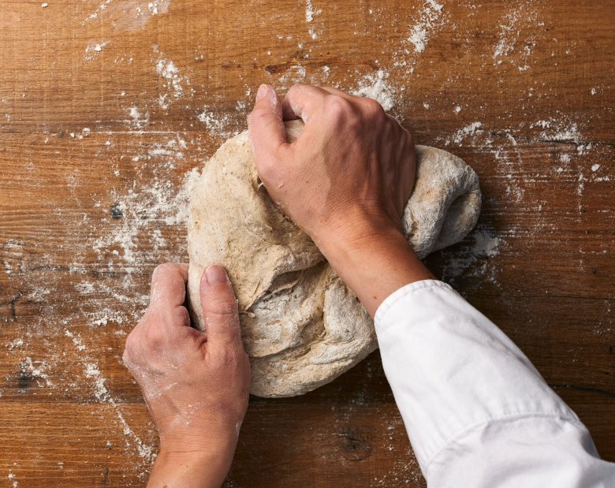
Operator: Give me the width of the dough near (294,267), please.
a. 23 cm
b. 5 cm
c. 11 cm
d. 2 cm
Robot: a
